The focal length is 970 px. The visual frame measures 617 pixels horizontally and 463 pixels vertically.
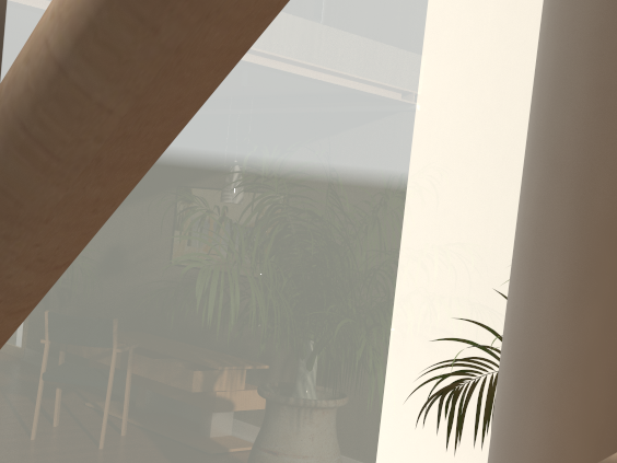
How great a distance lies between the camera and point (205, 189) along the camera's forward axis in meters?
3.14

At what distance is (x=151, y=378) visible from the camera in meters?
3.04

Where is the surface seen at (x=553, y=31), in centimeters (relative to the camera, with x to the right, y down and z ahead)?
(37, -30, 151)

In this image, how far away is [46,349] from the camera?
278 cm

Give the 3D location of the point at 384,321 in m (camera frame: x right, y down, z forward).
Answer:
(0.30, 0.35, 3.79)

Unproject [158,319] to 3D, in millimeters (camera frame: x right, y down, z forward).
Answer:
(-474, 276, 3043)

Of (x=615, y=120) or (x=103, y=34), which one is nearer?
(x=103, y=34)

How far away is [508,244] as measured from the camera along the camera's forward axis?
14.2ft

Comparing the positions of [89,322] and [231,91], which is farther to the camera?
[231,91]

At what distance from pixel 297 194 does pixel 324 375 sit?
2.27 feet

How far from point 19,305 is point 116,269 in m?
2.71

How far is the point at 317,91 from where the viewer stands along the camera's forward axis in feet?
11.3

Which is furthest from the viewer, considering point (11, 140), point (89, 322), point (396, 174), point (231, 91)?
point (396, 174)

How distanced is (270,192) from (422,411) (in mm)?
1111

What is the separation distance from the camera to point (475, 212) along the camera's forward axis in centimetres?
414

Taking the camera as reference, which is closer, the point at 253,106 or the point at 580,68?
the point at 580,68

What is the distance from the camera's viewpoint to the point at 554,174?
1.48m

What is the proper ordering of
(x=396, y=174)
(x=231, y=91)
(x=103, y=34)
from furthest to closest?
(x=396, y=174)
(x=231, y=91)
(x=103, y=34)

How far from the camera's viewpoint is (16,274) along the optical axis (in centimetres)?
25

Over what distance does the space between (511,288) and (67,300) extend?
1.64 metres

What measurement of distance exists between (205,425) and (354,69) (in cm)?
138

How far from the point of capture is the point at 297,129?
3394 mm

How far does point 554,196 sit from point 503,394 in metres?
0.32
